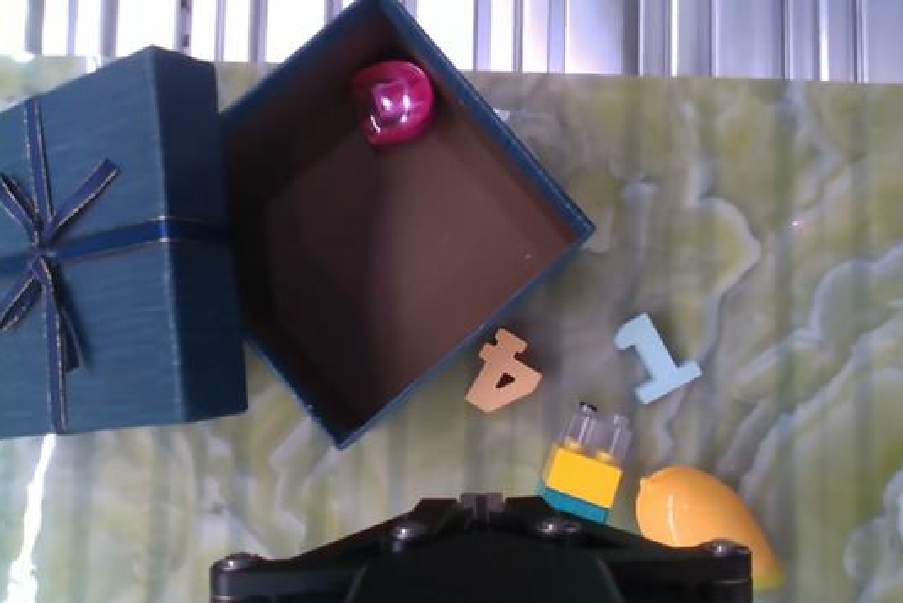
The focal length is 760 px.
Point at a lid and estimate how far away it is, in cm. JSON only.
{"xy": [75, 267], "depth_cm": 32.3}
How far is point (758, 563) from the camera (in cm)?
35.8
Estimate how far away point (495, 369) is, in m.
0.38
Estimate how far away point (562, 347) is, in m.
0.39
